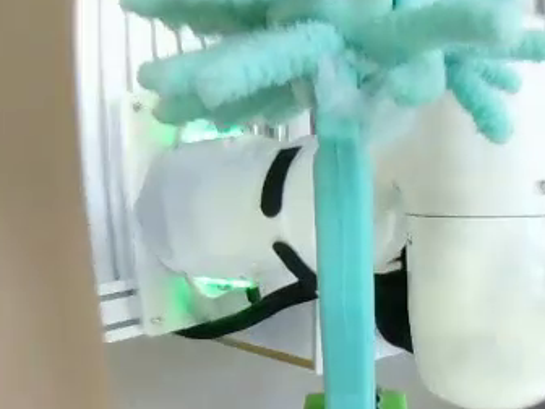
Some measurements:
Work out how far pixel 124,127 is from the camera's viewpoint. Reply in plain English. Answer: Its depth is about 0.557 m.
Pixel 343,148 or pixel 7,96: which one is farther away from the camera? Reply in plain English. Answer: The farther one is pixel 7,96.
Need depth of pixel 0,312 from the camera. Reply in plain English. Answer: Its depth is about 0.356 m.
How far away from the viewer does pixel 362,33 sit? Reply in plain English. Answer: Maybe 0.094 m.
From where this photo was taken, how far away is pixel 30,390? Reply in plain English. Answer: The depth is 0.365 m.
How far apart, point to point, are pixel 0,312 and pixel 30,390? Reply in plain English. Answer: I get 0.058 m.
